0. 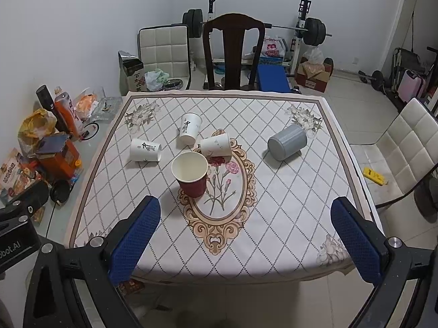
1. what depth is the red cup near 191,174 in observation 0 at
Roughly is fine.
18 in.
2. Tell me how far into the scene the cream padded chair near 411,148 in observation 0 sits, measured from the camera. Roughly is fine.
33 in.
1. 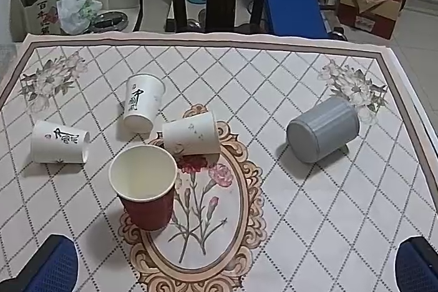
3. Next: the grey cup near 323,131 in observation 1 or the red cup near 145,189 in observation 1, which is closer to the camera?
The red cup.
